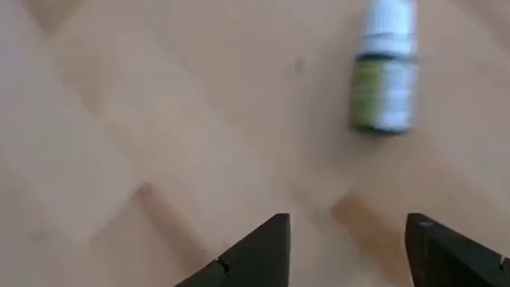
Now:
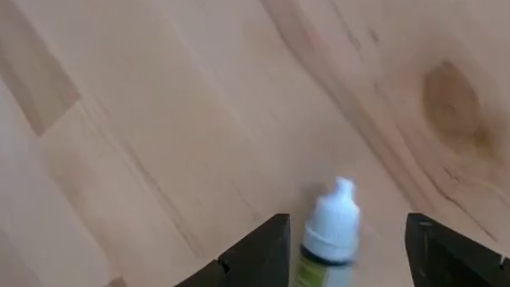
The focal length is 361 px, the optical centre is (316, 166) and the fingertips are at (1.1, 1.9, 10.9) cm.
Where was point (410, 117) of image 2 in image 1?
out of view
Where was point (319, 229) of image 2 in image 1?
[371, 27]
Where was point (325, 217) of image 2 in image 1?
[376, 12]
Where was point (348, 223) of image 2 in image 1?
[402, 15]
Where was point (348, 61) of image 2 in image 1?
out of view
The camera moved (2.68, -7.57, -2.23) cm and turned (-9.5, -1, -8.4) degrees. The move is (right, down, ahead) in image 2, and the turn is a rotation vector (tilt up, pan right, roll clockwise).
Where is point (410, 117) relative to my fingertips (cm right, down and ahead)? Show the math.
In image 1: out of view, so can't triangulate
Estimated depth: about 12.0 cm
Right of the camera = (x - centre x) * depth / focal length = (410 - 316) * 12.0 / 361 = 3.1 cm
Down from the camera = (y - centre y) * depth / focal length = (117 - 166) * 12.0 / 361 = -1.6 cm
From the fingertips = (right, down, depth) - fingertips = (3.1, -1.6, 12.0) - (1.1, 1.9, 10.9) = (2.0, -3.5, 1.1) cm
Would closing now pinch that exact spot? no
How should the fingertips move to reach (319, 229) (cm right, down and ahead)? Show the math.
In image 1: (371, 27)
Lens distortion: small
Corrected for the turn = (371, 27) rotated by (9.5, 1, 8.4) degrees = (408, -36)
Parallax in y = -36 - 229 = -265 px
Pixels from centre = -36 - 166 = -202 px
Depth = (focal length * move down - pixels from centre * move ahead) / parallax = (361 * (-7.57) - (-202) * (-2.23)) / (-265) = (-2732.77 - 450.46) / (-265) = -3183.23 / (-265) = 12.0 cm
Right of the camera = (x - centre x) * depth / focal length = (319 - 316) * 12.0 / 361 = 0.1 cm
Down from the camera = (y - centre y) * depth / focal length = (229 - 166) * 12.0 / 361 = 2.1 cm
From the fingertips = (right, down, depth) - fingertips = (0.1, 2.1, 12.0) - (1.1, 1.9, 10.9) = (-1.0, 0.2, 1.1) cm
Would closing now pinch that exact spot? maybe
